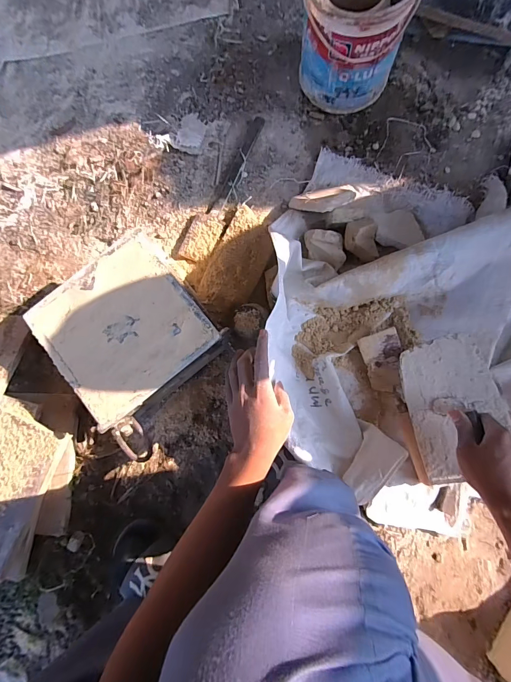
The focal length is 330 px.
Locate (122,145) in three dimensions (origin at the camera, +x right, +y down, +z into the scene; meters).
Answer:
(-0.276, -0.406, 0.683)

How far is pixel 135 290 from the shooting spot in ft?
1.688

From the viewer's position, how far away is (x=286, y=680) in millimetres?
131

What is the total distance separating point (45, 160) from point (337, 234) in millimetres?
638

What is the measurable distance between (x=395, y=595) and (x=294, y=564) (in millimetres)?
73

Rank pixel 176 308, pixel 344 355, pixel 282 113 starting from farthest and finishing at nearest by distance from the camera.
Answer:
pixel 282 113
pixel 344 355
pixel 176 308

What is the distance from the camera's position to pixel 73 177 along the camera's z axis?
2.268 feet

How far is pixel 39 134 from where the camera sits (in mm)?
717

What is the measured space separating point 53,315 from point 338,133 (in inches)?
24.95

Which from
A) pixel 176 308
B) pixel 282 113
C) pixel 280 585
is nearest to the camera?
pixel 280 585

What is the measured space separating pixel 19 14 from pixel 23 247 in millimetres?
571

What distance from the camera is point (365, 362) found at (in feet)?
1.942

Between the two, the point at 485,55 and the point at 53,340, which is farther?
the point at 485,55

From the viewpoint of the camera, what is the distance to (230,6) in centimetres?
71.8

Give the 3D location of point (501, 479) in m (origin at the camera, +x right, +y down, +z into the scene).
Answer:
(0.299, 0.169, 0.400)

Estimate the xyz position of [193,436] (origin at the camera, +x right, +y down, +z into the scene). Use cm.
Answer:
(-11.7, 18.1, 62.0)

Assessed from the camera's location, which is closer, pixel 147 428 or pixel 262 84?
pixel 147 428

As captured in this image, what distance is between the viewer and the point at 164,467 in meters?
0.616

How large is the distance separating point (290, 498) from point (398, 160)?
2.136 feet

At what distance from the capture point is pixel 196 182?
67.5 cm

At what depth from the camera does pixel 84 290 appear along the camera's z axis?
520 mm

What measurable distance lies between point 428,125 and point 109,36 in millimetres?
722

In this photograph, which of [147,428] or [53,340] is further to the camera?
[147,428]
